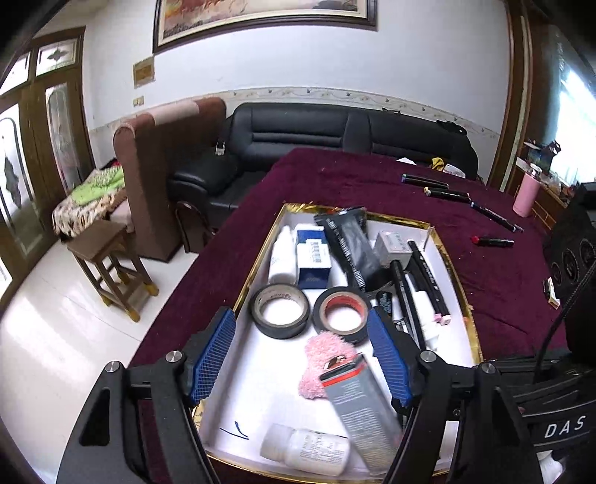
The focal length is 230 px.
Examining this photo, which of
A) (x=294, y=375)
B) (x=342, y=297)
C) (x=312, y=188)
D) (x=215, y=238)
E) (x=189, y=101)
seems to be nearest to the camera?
(x=294, y=375)

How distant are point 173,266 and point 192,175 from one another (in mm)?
564

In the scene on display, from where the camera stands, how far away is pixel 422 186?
1.706 ft

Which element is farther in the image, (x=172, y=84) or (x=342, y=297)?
(x=172, y=84)

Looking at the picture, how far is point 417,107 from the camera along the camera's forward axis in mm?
1306

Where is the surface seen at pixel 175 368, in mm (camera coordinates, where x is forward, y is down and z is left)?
(66, 42, 44)

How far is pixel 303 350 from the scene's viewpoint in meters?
0.198

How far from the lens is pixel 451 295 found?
0.221 m

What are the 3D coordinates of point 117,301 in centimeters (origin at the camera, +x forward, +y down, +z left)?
(82.1, 23.3, 87.1)

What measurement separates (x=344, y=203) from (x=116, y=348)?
1222 millimetres

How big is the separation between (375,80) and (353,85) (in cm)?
17.7

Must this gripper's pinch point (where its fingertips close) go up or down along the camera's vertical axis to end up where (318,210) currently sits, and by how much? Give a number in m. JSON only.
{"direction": "up", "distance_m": 0.094}

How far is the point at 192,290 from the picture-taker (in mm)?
244

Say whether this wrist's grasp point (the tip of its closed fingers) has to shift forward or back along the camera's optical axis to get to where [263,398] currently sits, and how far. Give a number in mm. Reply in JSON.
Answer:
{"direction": "forward", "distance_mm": 29}

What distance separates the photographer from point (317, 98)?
1420 mm

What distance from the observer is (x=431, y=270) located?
27.2 centimetres

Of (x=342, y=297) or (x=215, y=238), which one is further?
(x=215, y=238)

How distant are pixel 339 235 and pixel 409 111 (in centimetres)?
169.6

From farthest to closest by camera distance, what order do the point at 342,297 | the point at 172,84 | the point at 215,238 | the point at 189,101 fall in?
the point at 172,84
the point at 189,101
the point at 215,238
the point at 342,297

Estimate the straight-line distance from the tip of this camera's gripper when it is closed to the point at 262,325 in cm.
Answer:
8.1

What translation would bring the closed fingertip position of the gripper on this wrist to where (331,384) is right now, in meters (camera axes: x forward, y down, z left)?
(-0.003, 0.050, -0.021)

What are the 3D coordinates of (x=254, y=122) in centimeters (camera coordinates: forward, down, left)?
(137.7, -89.6, 30.7)

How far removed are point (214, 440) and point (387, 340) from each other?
0.157m

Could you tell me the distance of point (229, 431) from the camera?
0.133 meters

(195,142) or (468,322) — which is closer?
(468,322)

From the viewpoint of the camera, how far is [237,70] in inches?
51.80

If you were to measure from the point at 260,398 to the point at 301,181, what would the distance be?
426 millimetres
